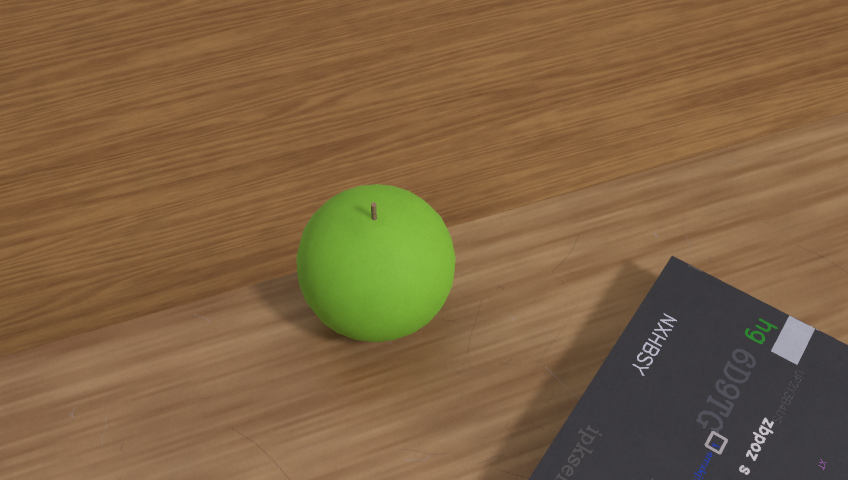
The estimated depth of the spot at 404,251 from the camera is 16.5 inches.
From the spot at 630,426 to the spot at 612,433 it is 0.4 inches.
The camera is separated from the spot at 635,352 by 17.2 inches.
